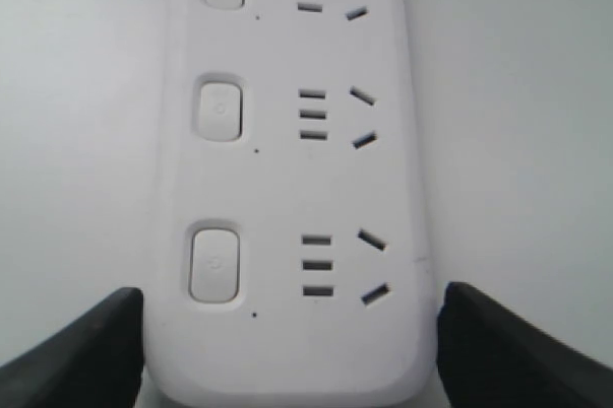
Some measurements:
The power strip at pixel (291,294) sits 1.2 cm from the gripper's fingertips.
